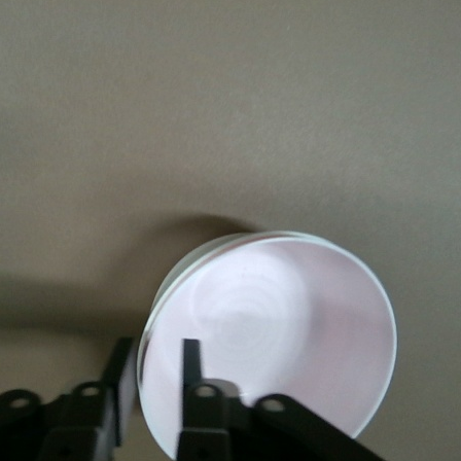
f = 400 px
does the gripper's pointing line pass within 5 cm of the white bowl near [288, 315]
Answer:
no
How far forward of the tool tip is the white bowl, along the tool axis? Answer in a sentence.
Answer:
To be level with the white bowl, the gripper must still advance 3.6 cm.
